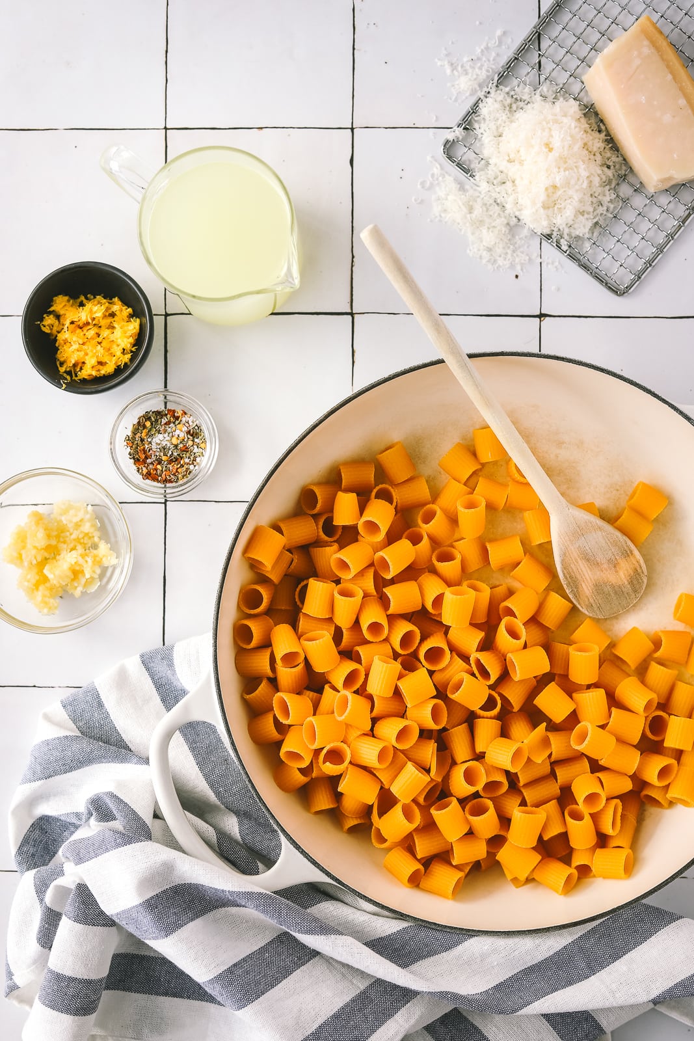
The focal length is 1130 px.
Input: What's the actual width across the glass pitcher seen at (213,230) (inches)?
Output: 3
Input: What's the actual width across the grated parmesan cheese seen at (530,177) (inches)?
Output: 4
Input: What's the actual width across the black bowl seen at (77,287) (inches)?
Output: 3
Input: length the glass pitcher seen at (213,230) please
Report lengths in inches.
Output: 5
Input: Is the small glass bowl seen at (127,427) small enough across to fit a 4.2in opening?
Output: yes
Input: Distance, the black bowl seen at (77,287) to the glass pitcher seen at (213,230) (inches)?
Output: 3
